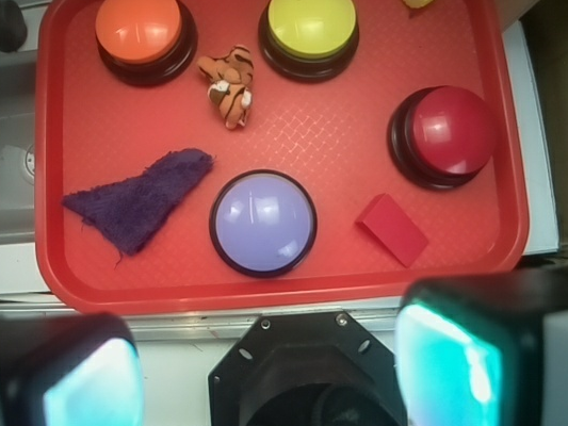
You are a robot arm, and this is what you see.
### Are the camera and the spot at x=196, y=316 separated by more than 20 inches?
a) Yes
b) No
b

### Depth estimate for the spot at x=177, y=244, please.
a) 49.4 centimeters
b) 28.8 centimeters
b

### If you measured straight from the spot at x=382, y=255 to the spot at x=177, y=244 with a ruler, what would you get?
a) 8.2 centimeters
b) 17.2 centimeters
b

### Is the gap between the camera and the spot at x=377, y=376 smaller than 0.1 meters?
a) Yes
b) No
b

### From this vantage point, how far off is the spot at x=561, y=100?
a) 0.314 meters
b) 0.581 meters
a

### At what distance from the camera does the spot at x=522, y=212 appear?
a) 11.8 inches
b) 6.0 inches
a

